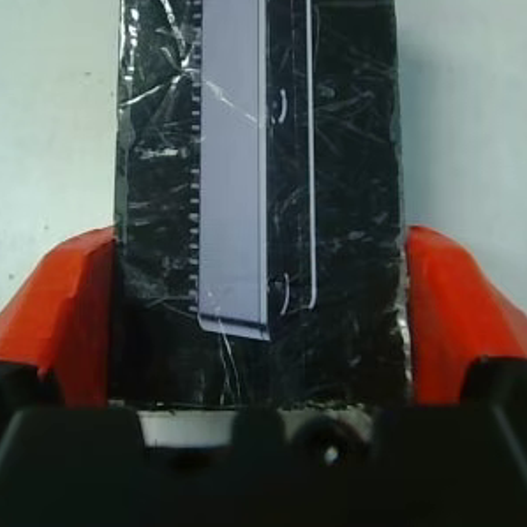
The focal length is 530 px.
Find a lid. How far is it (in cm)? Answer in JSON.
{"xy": [254, 111], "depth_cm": 11.0}
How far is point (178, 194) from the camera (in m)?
0.110
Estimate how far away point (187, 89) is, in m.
0.112
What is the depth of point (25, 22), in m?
0.155
